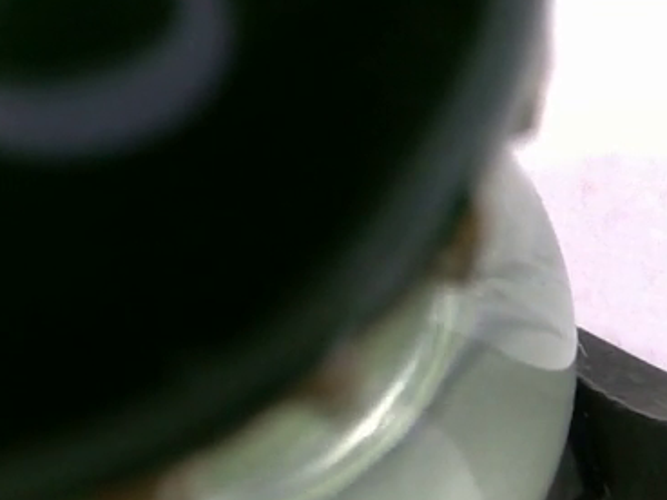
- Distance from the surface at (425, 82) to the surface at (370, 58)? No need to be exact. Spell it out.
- Two centimetres
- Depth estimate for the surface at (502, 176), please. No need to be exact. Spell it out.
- Nineteen centimetres
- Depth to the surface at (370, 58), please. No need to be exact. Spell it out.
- Twenty-one centimetres
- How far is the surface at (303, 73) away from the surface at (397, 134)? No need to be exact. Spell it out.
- Three centimetres
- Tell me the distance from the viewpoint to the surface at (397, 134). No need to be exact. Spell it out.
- Twenty centimetres
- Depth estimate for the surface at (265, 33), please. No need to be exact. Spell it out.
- Twenty-one centimetres
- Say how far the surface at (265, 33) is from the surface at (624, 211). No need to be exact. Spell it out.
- Eleven centimetres
